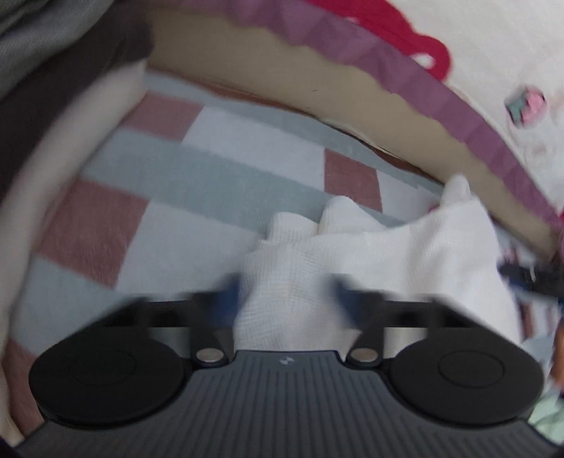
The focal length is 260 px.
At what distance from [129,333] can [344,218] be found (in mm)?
160

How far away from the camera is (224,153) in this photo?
213 millimetres

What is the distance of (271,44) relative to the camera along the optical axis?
0.24 meters

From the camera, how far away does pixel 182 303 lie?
0.09 meters

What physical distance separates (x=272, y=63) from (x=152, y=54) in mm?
151

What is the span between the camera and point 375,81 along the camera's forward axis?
0.859 ft

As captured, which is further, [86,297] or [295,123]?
[295,123]

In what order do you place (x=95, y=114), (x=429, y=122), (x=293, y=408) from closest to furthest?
(x=293, y=408) → (x=95, y=114) → (x=429, y=122)

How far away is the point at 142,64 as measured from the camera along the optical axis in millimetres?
192

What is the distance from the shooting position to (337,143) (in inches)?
11.04

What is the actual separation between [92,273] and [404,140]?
369mm

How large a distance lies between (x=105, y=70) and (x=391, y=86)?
29.0 centimetres

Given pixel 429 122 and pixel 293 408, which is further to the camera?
pixel 429 122

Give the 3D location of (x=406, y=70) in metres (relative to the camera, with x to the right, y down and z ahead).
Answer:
(0.139, -0.169, 0.240)

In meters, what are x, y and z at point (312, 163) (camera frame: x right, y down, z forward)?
(0.028, -0.054, 0.246)

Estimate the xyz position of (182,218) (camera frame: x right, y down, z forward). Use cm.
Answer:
(-6.8, -0.1, 16.9)

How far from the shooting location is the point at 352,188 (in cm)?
24.8

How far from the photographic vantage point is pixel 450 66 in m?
0.22

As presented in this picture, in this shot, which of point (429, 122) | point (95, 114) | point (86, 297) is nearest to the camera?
point (86, 297)

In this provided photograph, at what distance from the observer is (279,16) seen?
21.0 cm

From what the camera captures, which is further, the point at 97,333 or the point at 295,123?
the point at 295,123

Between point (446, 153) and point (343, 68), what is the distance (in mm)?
195

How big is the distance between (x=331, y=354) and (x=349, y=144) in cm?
26.4
